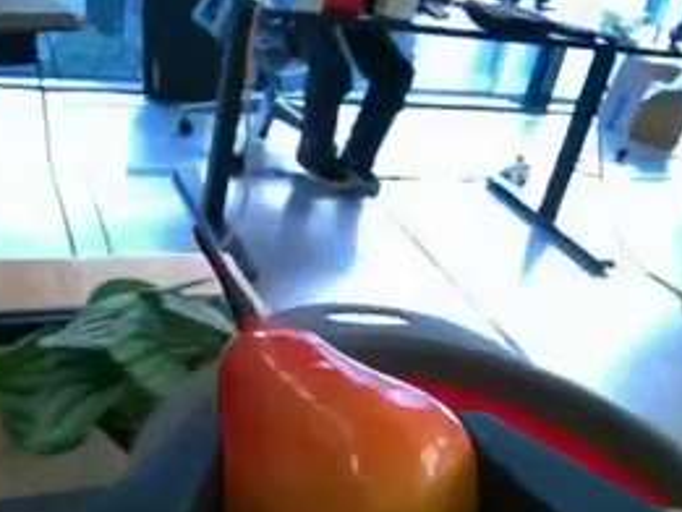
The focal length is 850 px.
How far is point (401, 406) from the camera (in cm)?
9.5
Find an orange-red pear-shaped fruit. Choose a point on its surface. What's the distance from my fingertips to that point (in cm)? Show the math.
Where the fingertips would meet: at (352, 442), depth ≈ 10.9 cm
Orange-red pear-shaped fruit: at (338, 468), depth ≈ 8.9 cm
Ahead = object depth − fingertip depth = 8.9 − 10.9 = -2.0 cm
Right of the fingertips ≈ -0.3 cm
Down from the fingertips ≈ -0.1 cm
Straight-line distance = √(ahead² + right² + down²) = √((-2.0)² + (-0.3)² + (-0.1)²) = 2.0 cm
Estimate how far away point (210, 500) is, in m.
0.087
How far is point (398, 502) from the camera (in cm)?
8.8
